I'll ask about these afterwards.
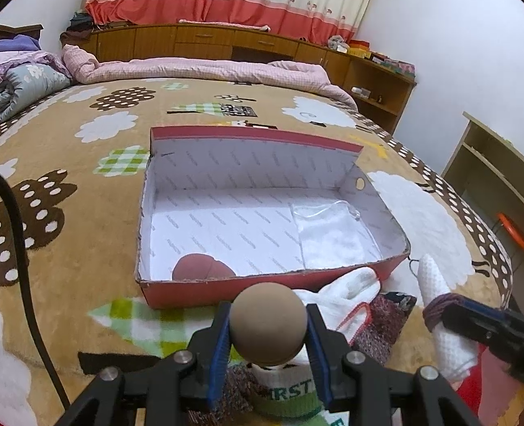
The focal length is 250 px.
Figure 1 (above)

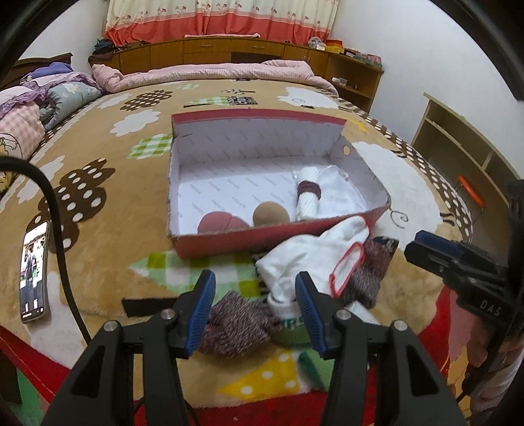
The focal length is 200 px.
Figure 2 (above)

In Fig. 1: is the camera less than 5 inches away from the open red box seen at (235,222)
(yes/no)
no
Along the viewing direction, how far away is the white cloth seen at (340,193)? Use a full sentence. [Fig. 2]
The z-distance from the camera to the white cloth seen at (340,193) is 11.2 inches.
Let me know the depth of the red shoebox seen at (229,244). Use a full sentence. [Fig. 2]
The red shoebox seen at (229,244) lies at roughly 7.8 inches from the camera.
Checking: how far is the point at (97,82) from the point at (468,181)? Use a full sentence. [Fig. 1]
distance from the point at (97,82) to the point at (468,181) is roughly 82.4 inches
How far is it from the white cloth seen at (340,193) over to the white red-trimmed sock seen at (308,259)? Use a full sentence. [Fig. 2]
From the white cloth seen at (340,193) to the white red-trimmed sock seen at (308,259) it is 6.5 inches.
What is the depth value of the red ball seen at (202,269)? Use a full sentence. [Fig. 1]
As far as I can tell, the red ball seen at (202,269) is 7.6 inches from the camera.
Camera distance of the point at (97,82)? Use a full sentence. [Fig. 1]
The photo places the point at (97,82) at a depth of 34.1 inches.
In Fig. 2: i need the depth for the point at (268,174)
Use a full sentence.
The z-distance from the camera to the point at (268,174) is 11.8 inches.
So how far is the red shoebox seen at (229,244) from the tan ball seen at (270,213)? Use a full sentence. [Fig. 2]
The segment joining the red shoebox seen at (229,244) and the tan ball seen at (270,213) has a length of 2.0 inches.
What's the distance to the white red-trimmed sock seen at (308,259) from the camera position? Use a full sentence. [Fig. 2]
From the lens, the white red-trimmed sock seen at (308,259) is about 6.5 inches away.
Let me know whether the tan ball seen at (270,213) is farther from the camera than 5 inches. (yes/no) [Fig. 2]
yes
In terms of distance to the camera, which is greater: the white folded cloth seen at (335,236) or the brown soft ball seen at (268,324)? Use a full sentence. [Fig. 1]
Given the white folded cloth seen at (335,236) and the brown soft ball seen at (268,324), the farther one from the lens is the white folded cloth.
